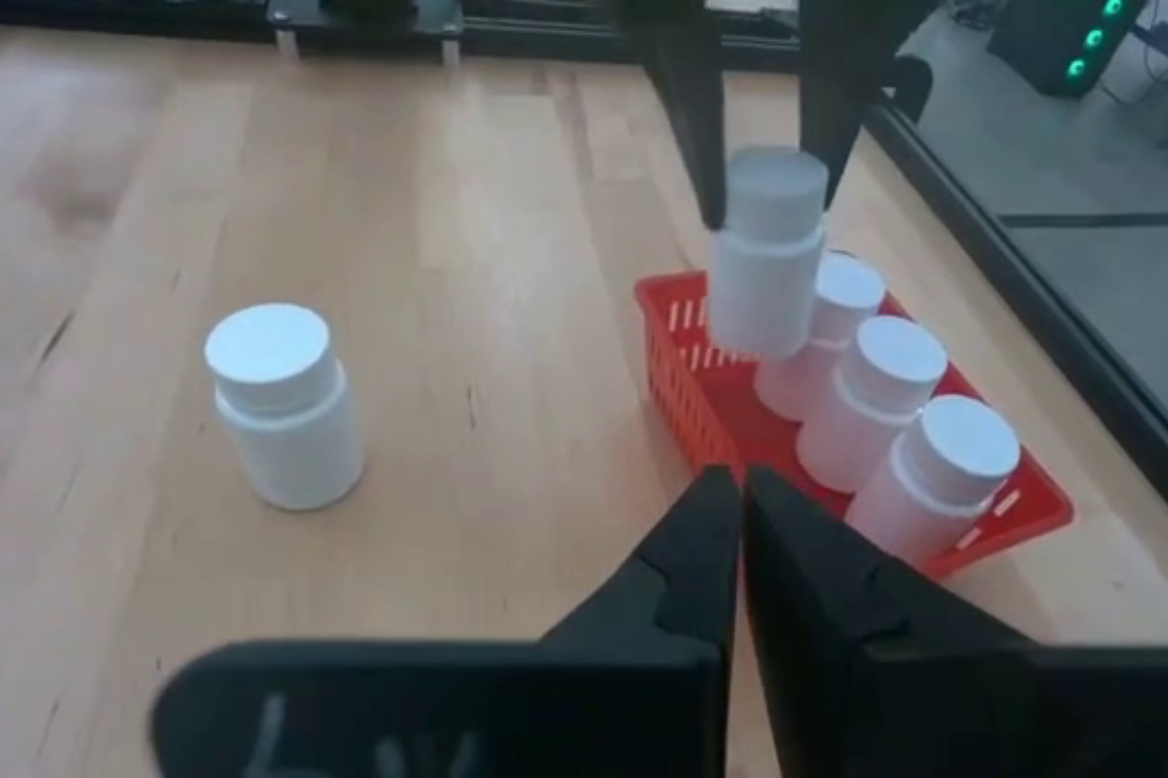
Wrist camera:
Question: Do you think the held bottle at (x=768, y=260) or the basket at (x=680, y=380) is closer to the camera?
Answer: That's the held bottle.

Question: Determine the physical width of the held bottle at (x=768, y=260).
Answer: Around 3.9 centimeters across.

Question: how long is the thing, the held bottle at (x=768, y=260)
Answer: My estimate is 7.7 centimeters.

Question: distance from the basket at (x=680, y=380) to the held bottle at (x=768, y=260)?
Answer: Looks like 6.4 centimeters.

